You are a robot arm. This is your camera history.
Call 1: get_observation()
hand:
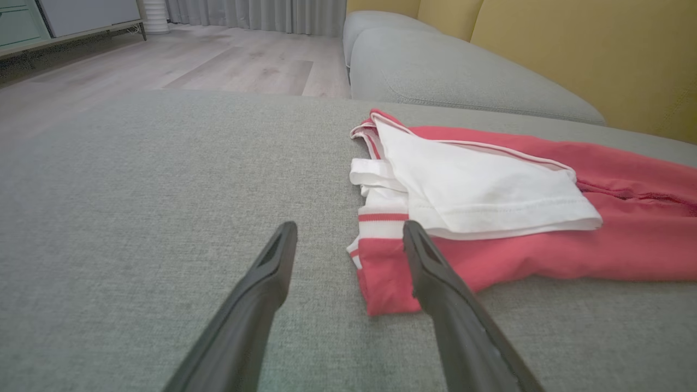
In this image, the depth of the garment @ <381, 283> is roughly 13 cm.
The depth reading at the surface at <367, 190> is 19 cm.
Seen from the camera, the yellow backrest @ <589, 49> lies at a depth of 73 cm.
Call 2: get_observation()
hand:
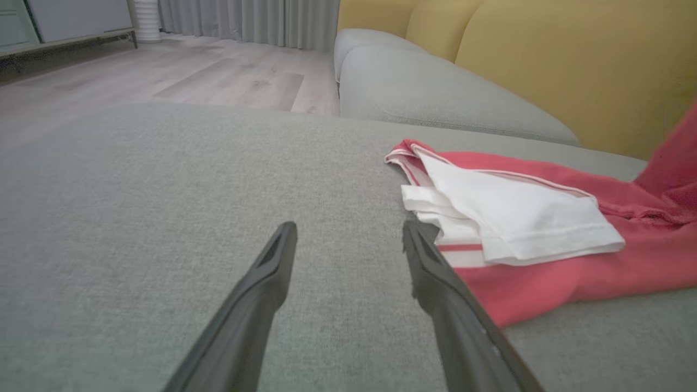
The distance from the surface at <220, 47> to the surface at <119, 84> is 147 cm.
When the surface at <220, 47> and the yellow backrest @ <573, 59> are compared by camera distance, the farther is the surface at <220, 47>.
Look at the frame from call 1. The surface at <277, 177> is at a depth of 20 cm.
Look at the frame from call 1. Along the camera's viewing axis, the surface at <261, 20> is 305 cm out.
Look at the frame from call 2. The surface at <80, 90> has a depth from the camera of 132 cm.
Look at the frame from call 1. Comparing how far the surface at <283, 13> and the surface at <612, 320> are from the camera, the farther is the surface at <283, 13>.
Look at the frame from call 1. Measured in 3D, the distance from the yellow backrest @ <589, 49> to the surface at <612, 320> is 93 cm.
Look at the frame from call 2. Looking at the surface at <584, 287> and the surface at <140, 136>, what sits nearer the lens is the surface at <584, 287>.
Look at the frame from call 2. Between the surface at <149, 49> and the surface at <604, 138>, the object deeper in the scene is the surface at <149, 49>.
